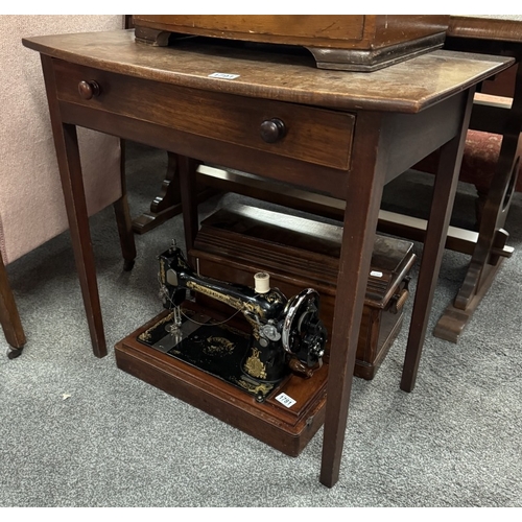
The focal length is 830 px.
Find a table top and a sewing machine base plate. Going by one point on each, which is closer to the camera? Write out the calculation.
Table top: pixel (274, 71), depth ≈ 149.0 cm
Sewing machine base plate: pixel (232, 398), depth ≈ 186.5 cm
Depths: 149.0 < 186.5
Closer: table top
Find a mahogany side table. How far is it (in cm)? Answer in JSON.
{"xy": [294, 151], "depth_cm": 143.0}
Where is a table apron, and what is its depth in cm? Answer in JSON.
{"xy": [214, 114], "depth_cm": 150.5}
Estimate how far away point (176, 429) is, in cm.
188.6
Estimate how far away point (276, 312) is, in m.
1.810
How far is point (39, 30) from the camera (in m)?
1.928
